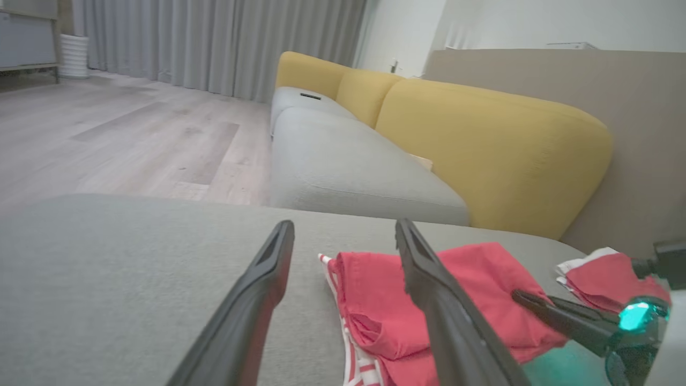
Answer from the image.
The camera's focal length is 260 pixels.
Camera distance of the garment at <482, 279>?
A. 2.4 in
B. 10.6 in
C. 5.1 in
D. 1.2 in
B. 10.6 in
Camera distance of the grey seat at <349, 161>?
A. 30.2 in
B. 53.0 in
A. 30.2 in
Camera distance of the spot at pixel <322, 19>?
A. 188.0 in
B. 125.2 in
B. 125.2 in
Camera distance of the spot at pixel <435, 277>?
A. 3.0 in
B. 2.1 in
A. 3.0 in
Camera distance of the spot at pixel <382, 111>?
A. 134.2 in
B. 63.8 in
B. 63.8 in
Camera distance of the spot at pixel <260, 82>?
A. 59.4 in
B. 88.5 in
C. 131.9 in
C. 131.9 in
